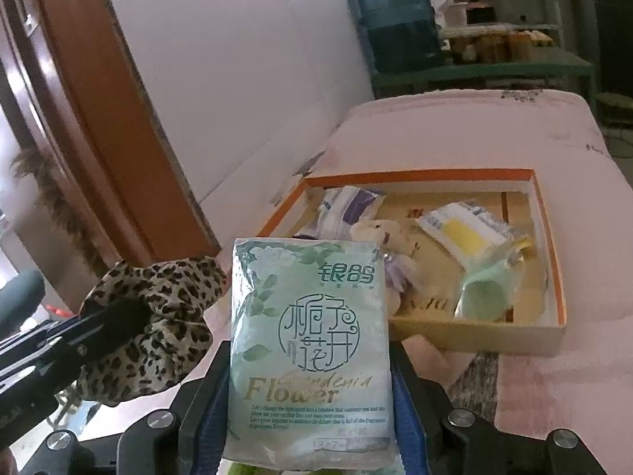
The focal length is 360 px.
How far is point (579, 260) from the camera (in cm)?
26.6
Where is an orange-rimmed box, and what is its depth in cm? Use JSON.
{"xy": [550, 260], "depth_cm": 25.1}
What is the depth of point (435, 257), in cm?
32.3
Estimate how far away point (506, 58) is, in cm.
94.0
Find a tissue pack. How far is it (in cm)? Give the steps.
Location: (308, 352)
Opposite edges: (231, 352), (389, 360)
Size in pixels = √((389 - 231)² + (360 - 352)²) = 158 px
True size ≈ 4.8 cm
Depth = focal length × true size / size in pixels = 360 × 4.8 / 158 = 10.9 cm
